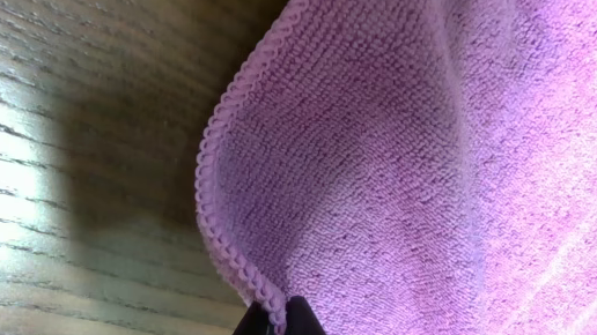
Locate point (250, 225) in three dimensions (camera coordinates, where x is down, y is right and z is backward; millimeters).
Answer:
(16, -13, -104)

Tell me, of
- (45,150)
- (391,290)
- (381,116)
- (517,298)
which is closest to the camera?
(45,150)

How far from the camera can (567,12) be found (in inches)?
4.66

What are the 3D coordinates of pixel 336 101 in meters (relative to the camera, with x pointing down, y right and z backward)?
(-0.017, 0.010, -0.099)

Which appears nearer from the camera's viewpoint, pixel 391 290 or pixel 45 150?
pixel 45 150

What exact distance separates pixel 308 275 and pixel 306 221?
20mm

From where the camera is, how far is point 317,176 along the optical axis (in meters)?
0.107

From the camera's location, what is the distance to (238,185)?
9.7cm

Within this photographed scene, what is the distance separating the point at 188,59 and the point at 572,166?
0.490 feet

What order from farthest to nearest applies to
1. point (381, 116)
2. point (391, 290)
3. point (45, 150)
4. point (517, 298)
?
point (517, 298)
point (391, 290)
point (381, 116)
point (45, 150)

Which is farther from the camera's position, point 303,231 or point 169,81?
point 303,231

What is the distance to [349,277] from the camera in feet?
0.411

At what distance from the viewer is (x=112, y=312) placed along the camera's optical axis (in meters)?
0.098

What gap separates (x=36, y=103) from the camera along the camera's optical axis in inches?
2.91

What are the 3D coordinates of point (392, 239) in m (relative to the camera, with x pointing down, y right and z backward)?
(0.024, 0.031, -0.125)

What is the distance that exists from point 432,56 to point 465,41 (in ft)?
0.044

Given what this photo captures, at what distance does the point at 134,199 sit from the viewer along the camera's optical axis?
0.292 feet

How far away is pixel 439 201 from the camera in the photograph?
124mm

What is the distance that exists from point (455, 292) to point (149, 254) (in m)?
0.115

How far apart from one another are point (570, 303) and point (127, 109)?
0.217 metres

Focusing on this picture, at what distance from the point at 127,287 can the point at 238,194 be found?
39 millimetres

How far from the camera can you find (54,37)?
0.235 ft

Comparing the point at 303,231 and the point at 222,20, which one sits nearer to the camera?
the point at 222,20
